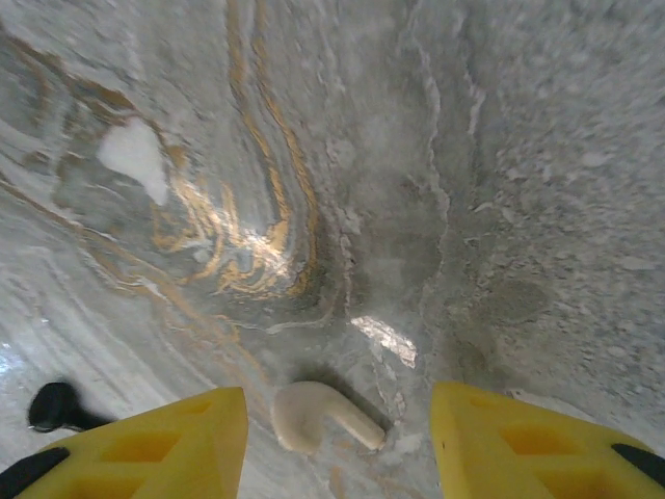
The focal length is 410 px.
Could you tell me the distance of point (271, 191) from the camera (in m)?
0.095

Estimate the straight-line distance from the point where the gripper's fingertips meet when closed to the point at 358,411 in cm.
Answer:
2.2

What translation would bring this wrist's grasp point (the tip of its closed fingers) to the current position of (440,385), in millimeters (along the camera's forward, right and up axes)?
(-5, 22, 6)

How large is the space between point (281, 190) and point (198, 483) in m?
0.060

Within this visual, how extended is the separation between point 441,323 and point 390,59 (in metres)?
0.059

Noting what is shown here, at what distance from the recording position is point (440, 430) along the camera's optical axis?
87 millimetres

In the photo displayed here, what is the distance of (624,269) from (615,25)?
0.045 m

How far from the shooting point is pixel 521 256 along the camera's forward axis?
0.278 feet

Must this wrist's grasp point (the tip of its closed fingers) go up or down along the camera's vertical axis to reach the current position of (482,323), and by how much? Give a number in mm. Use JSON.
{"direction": "up", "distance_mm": 18}

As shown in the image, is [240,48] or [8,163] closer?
[240,48]

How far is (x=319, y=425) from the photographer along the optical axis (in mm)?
116

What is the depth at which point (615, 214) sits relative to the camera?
7.7 cm

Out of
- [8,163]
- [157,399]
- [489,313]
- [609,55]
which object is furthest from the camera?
[157,399]

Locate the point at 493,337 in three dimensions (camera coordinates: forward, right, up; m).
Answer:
(0.093, 0.037, -0.020)

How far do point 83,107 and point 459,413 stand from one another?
0.112 meters

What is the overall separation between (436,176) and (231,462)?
0.238ft

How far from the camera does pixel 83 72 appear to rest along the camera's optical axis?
98mm

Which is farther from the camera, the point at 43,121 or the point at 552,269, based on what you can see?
the point at 43,121

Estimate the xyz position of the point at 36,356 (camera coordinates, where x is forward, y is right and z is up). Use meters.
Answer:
(0.146, -0.108, -0.039)

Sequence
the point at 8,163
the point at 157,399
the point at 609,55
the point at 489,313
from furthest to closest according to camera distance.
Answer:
1. the point at 157,399
2. the point at 8,163
3. the point at 489,313
4. the point at 609,55

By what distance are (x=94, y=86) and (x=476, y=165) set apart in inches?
3.62

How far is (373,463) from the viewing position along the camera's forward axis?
0.390 feet

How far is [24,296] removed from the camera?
136 mm

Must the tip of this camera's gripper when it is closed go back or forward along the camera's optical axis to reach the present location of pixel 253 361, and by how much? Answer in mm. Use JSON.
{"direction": "forward", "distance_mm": 24}

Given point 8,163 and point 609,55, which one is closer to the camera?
point 609,55

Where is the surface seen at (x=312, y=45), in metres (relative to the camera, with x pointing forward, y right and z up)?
(0.081, -0.004, 0.041)

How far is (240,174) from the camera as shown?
96 millimetres
